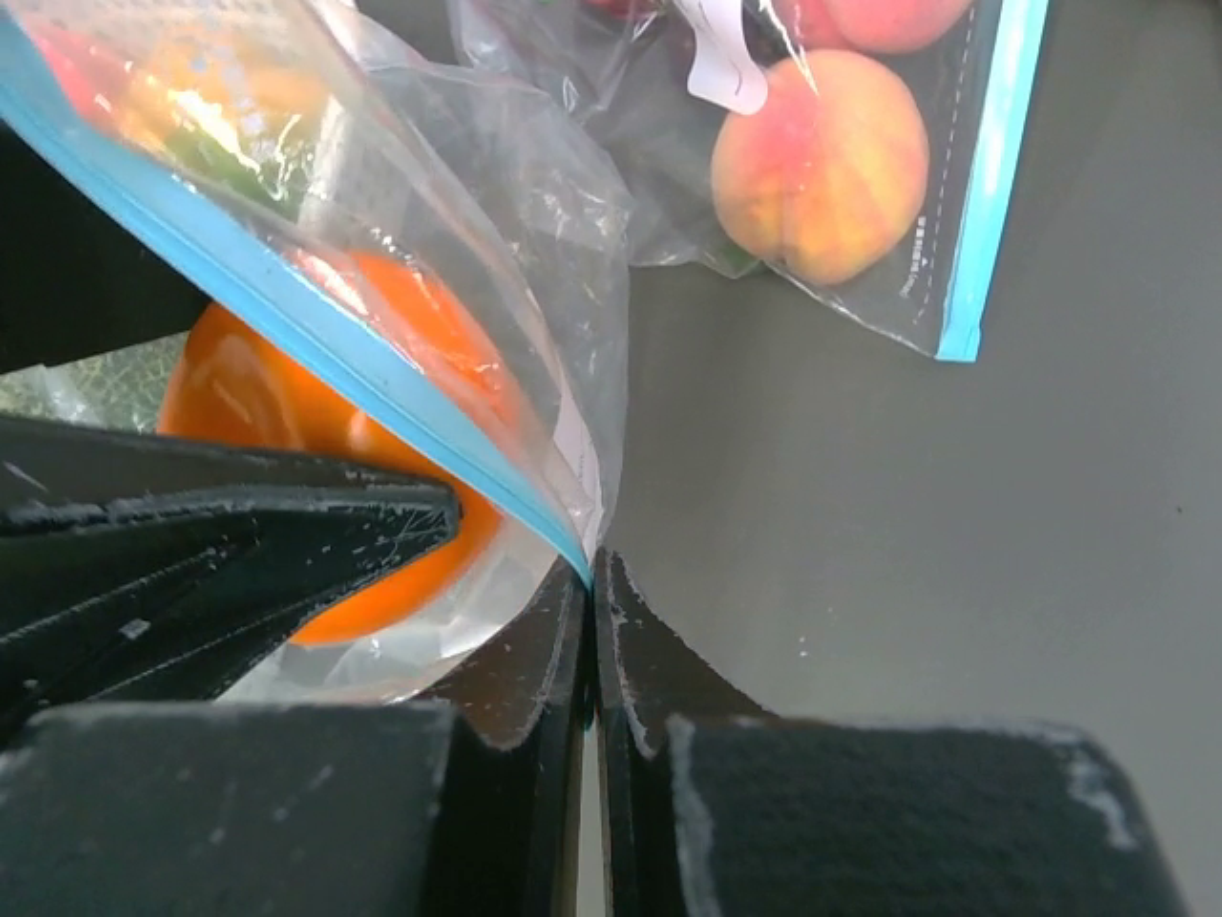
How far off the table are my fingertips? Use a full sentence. To bring its tips level with the table, the hand must descend 5.9 in.
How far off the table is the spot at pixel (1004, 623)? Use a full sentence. The spot at pixel (1004, 623) is 0.0 in above the table.
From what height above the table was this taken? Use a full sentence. The camera is 11.6 in above the table.
